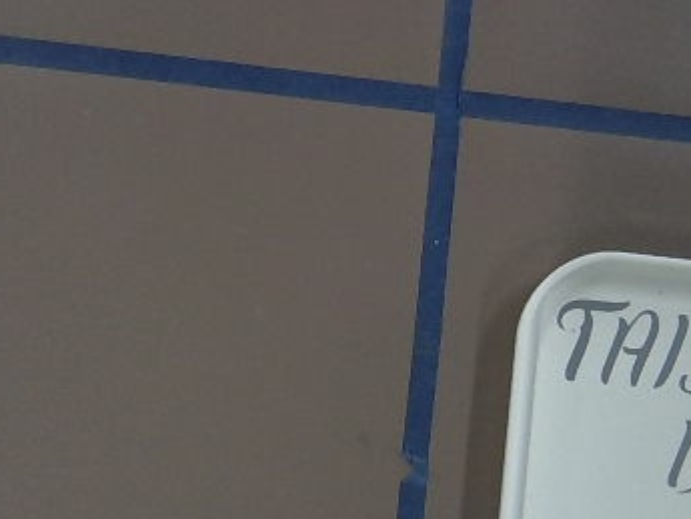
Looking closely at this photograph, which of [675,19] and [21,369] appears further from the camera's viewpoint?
[675,19]

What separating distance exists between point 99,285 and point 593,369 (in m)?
0.184

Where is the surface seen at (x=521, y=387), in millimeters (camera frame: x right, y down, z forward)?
(64, 47, 339)

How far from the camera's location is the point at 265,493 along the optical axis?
0.334m

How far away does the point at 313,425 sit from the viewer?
338mm

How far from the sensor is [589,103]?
35.5cm

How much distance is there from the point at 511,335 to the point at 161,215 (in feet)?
0.446

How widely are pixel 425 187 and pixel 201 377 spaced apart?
10.8cm

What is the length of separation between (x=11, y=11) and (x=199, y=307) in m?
0.125

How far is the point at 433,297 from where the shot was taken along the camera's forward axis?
0.345 metres

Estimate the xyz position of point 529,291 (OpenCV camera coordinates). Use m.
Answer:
(0.069, 0.012, 0.348)

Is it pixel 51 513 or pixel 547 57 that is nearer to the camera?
pixel 51 513

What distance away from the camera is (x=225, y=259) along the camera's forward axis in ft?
1.110

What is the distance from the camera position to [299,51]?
34.5cm

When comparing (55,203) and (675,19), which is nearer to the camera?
(55,203)

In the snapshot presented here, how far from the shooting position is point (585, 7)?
357mm

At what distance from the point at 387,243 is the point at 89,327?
11.2 cm

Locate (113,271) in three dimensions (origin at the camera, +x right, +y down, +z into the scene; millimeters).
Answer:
(-84, 4, 334)

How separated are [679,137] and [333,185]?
5.24 inches

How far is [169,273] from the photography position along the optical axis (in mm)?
336

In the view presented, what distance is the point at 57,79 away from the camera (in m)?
0.337
